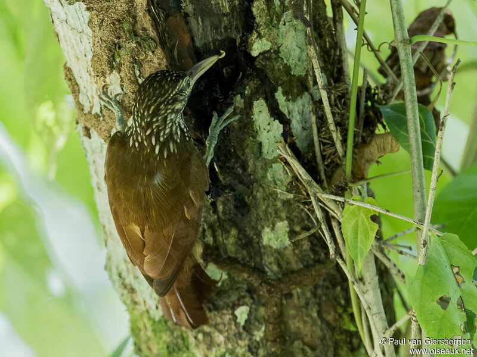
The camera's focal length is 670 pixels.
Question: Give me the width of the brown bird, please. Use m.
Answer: 0.068 m

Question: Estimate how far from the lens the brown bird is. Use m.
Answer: 0.458 m

